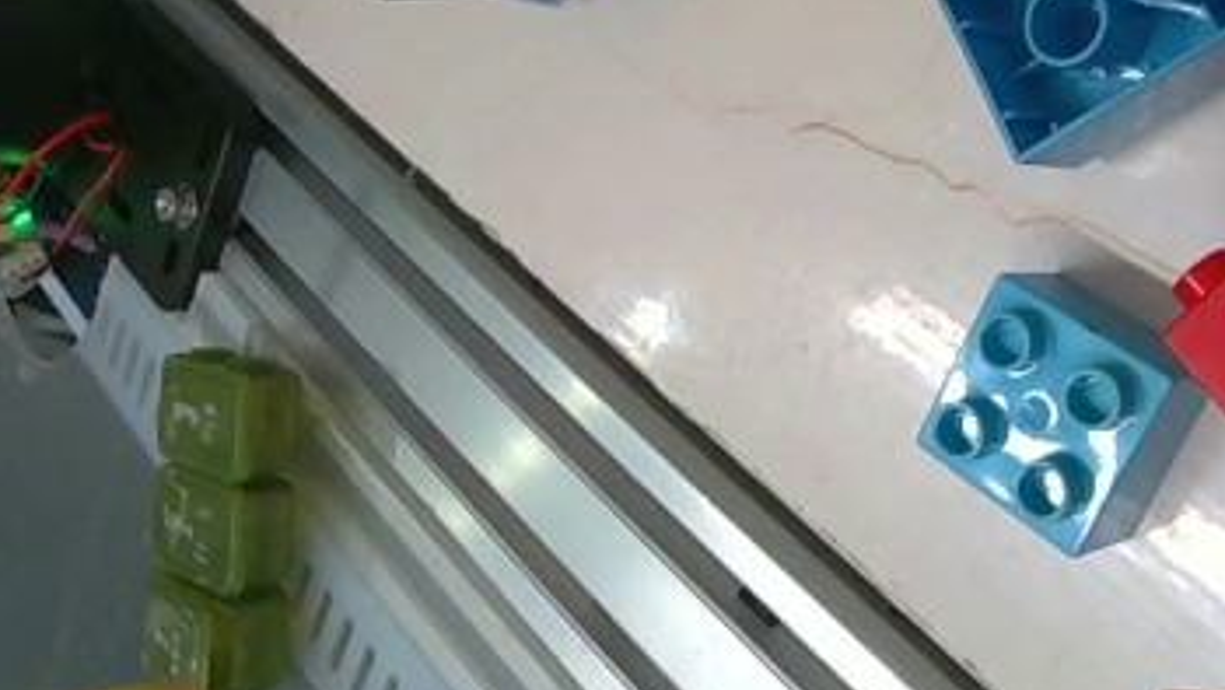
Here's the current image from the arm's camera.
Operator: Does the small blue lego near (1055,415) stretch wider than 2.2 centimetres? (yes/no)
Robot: Yes.
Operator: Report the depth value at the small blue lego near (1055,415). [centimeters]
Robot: Roughly 20.4 centimetres.
